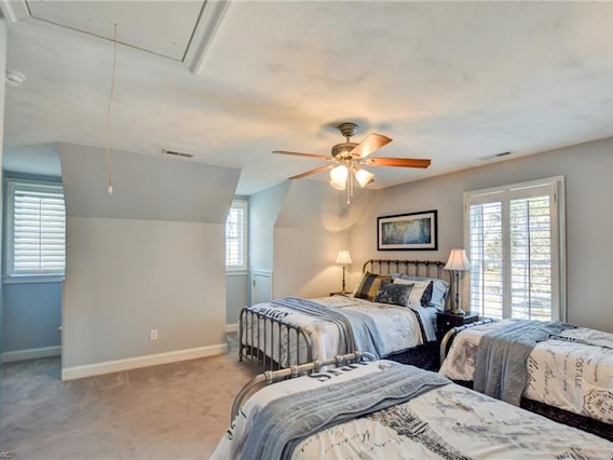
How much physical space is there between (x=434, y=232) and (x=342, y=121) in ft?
8.41

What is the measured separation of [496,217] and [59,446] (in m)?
4.45

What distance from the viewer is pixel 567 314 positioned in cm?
324

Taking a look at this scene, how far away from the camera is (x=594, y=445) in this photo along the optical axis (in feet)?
4.15

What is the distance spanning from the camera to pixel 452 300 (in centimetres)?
418

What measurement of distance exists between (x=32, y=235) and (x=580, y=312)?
6.41 metres

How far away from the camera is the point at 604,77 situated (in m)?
1.95

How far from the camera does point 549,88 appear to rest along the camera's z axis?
6.86 feet

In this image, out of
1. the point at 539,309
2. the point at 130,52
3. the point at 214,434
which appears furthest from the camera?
the point at 539,309

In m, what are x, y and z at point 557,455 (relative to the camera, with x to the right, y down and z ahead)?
(0.92, 0.82, 1.21)

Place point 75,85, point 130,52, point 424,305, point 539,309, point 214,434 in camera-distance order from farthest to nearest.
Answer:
point 424,305 > point 539,309 > point 214,434 > point 75,85 > point 130,52

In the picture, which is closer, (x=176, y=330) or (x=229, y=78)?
(x=229, y=78)

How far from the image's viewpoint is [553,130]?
2.83 metres

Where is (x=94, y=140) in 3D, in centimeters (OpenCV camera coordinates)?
(-200, -84, 330)

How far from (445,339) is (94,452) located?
2.81m

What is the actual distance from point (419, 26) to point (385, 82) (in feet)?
1.70

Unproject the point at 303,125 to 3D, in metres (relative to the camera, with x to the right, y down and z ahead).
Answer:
(-0.02, -0.84, 2.77)

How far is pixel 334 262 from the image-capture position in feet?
19.2

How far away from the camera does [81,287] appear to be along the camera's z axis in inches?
154

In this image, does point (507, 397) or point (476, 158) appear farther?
point (476, 158)

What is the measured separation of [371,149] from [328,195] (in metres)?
2.95

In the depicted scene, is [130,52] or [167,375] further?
[167,375]

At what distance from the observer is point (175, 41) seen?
1.64 meters
